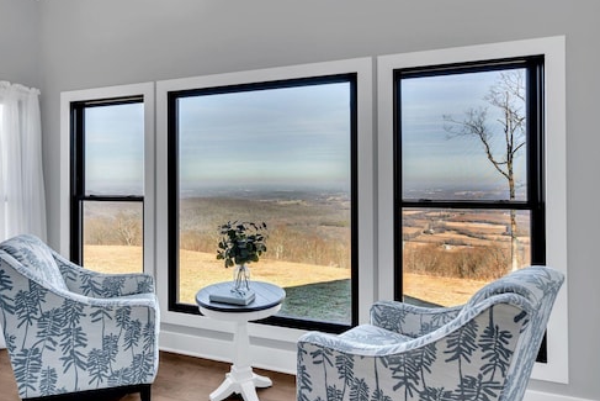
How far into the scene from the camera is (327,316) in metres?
3.08

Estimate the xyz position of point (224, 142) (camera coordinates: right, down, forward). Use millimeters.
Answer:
(-567, -437, 3258)

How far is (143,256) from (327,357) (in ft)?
6.79

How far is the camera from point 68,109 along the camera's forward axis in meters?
3.64

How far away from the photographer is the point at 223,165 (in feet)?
10.7

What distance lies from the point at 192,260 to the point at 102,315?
1.10 metres

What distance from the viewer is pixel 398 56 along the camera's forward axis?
272 cm

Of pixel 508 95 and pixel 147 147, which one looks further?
pixel 147 147

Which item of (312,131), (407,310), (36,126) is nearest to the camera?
(407,310)

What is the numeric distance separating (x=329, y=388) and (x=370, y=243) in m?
1.10

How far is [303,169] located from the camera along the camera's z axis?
121 inches

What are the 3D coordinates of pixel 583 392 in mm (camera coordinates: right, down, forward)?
(1510, 1024, 2543)

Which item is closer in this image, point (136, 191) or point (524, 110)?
point (524, 110)

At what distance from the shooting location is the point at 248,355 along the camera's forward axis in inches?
106

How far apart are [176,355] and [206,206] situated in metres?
1.14

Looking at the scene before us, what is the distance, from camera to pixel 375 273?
9.35ft

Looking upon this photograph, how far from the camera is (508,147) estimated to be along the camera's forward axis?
8.69 ft

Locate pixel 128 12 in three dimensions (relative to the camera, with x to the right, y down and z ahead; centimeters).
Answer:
(-138, -151, 338)

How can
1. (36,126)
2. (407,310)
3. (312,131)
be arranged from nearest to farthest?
(407,310) → (312,131) → (36,126)

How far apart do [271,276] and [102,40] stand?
93.6 inches

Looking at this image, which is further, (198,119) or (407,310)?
(198,119)

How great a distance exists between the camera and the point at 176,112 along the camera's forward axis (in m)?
3.33

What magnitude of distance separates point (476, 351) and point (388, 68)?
177 cm
